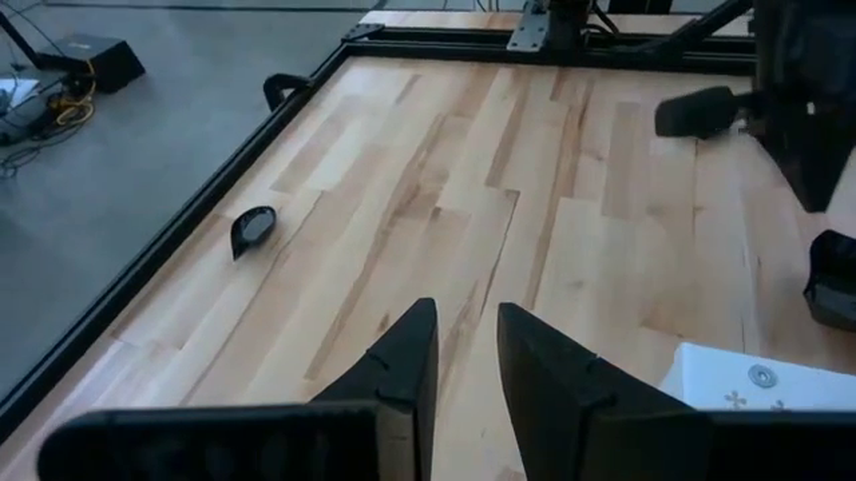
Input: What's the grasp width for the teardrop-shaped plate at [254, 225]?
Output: Probably around 5.6 cm.
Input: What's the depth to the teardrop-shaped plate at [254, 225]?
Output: 49.1 cm from the camera.
